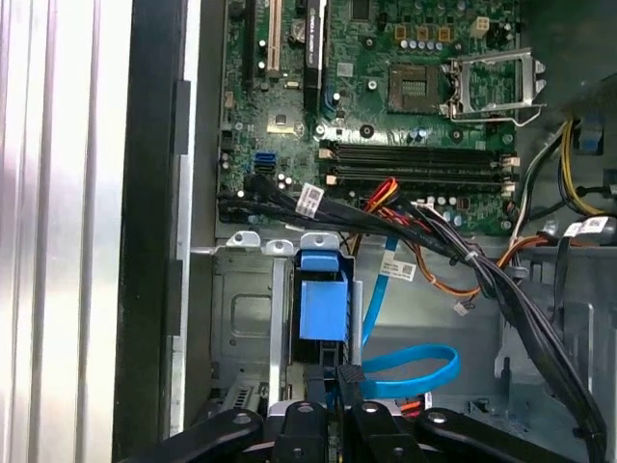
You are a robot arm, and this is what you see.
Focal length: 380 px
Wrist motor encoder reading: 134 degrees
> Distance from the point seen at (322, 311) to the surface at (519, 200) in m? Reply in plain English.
That's roughly 0.236 meters.
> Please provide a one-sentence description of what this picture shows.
The picture shows the inside of an opened desktop computer case, with a green circuit board, bundled cables and a blue plastic part, while a black gripper is visible at the lower edge.
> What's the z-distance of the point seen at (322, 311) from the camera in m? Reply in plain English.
Somewhere near 0.173 meters.
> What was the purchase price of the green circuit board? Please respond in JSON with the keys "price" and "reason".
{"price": null, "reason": "The purchase price cannot be determined from the photo."}
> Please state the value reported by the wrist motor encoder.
134 degrees.
